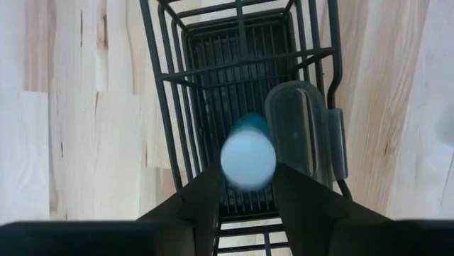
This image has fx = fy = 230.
How wide is the white cap where the fingers would close on it (m)? Answer: 0.021
